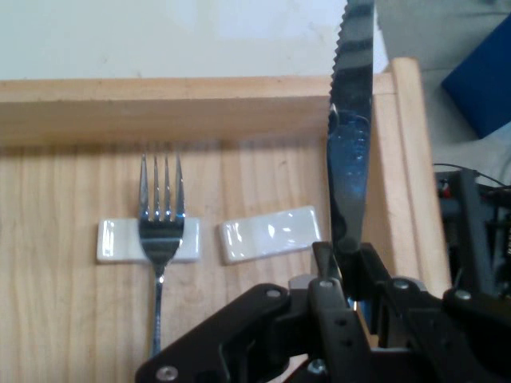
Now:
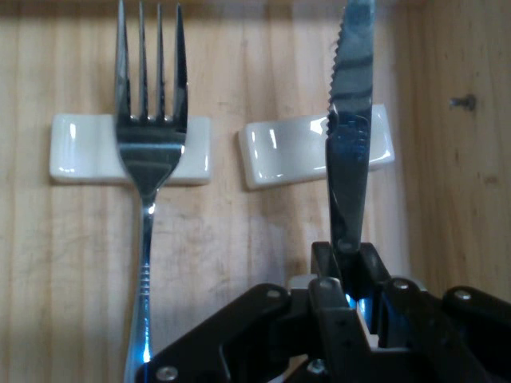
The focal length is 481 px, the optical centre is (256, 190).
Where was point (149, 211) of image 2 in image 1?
[160, 280]
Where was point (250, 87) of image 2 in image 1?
[227, 194]
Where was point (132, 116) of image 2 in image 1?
[149, 220]
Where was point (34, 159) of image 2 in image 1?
[85, 248]
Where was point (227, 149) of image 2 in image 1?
[212, 237]
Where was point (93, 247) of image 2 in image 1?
[123, 306]
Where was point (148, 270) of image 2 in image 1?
[159, 321]
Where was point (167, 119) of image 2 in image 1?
[171, 220]
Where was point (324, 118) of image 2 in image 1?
[275, 215]
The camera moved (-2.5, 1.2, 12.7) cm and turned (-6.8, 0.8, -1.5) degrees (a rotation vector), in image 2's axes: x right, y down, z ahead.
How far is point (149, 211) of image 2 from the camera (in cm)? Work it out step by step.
Same point in image 1: (160, 280)
Lens distortion: small
Corrected for the turn = (160, 280) rotated by (6.8, -0.8, 1.5) degrees = (153, 220)
Parallax in y = 220 - 211 = 9 px, too small to triangulate
Depth ~ 22.9 cm
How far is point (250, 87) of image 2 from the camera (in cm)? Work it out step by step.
Same point in image 1: (227, 194)
Lens distortion: small
Corrected for the turn = (227, 194) rotated by (6.8, -0.8, 1.5) degrees = (221, 136)
Parallax in y = 136 - 87 = 49 px
Pixels from centre = 136 - 190 = -54 px
Depth = (focal length * move down - pixels from centre * move ahead) / parallax = (481 * 1.2 - (-54) * 12.7) / 49 = (577.2 - (-685.8)) / 49 = 1263 / 49 = 25.8 cm
